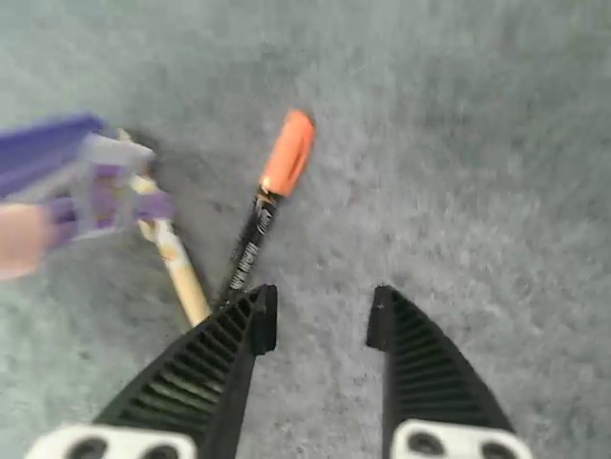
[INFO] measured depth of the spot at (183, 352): 99 millimetres
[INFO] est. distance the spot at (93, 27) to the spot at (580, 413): 323 millimetres
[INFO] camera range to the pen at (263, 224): 224 millimetres
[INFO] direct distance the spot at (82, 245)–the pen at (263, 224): 106 millimetres
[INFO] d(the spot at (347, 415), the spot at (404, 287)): 71 millimetres
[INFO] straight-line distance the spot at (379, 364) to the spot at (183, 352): 138 millimetres
